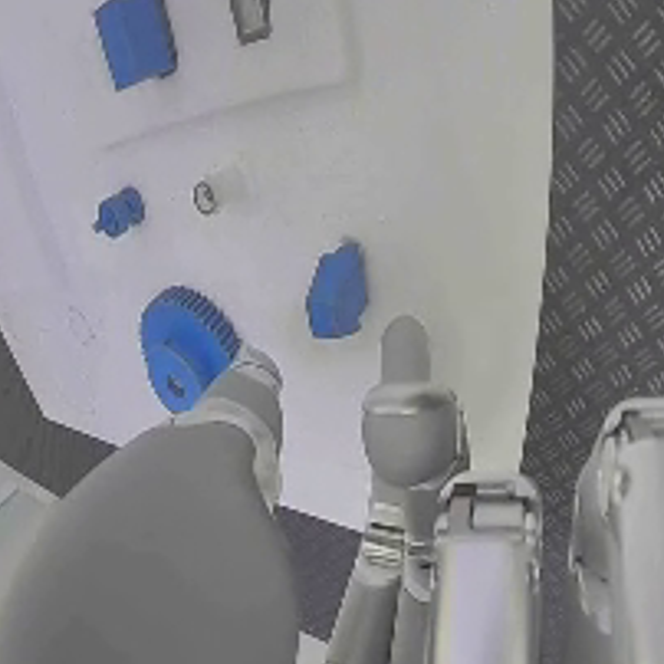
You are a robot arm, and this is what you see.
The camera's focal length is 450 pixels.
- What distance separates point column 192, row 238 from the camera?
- Somewhere near 17.3 centimeters.
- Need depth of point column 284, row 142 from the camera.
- 13.6 centimeters or so.
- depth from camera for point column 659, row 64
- Its depth is about 8.8 centimeters.
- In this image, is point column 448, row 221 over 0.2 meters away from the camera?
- No
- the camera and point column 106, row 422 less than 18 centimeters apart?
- No
